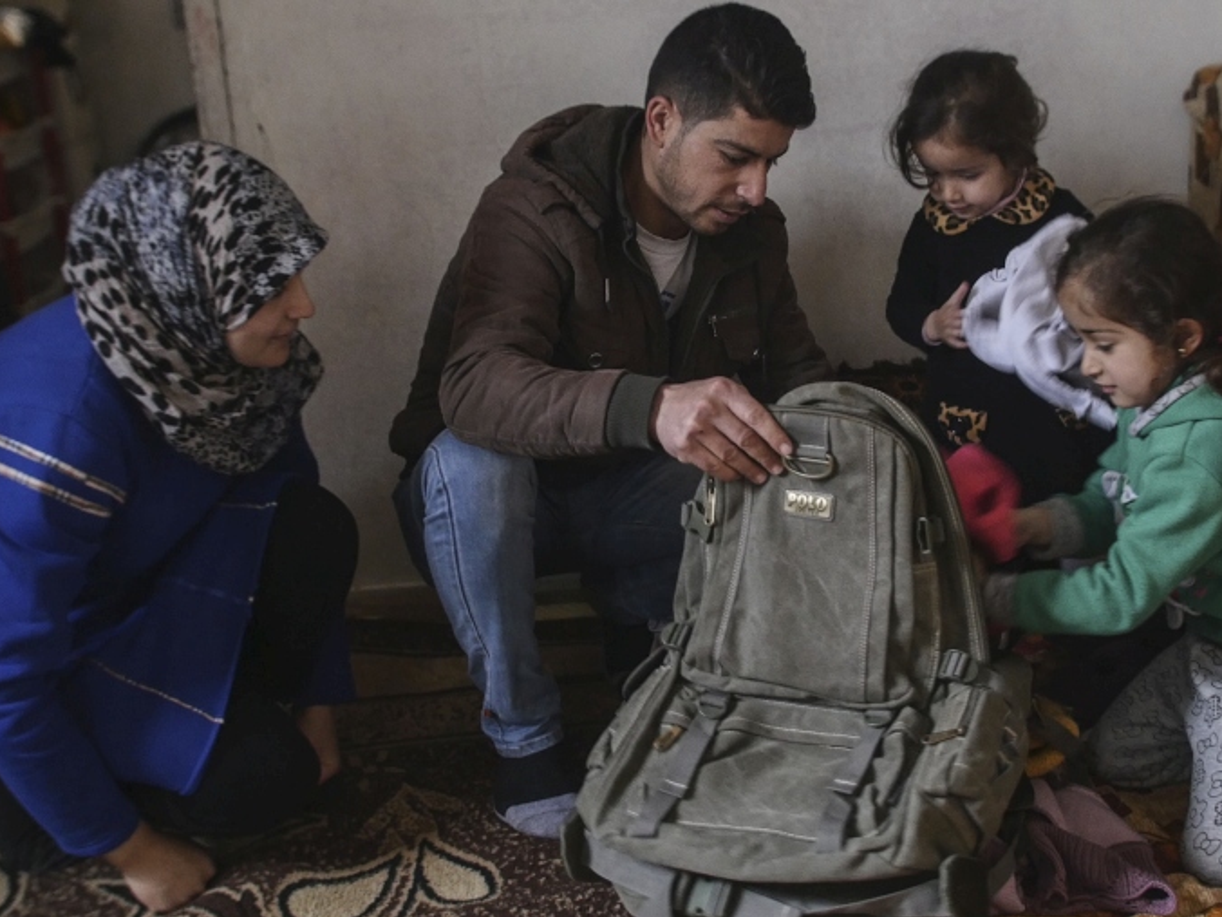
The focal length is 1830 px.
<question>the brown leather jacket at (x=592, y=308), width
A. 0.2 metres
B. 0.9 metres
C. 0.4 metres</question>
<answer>C.</answer>
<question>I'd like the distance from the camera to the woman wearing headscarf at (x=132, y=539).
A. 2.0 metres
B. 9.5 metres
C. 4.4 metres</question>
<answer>A.</answer>
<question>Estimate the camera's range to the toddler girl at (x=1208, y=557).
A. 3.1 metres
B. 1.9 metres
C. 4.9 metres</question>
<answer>B.</answer>
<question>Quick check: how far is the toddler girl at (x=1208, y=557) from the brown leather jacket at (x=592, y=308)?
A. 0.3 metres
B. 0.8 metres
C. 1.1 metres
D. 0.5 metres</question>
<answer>B.</answer>
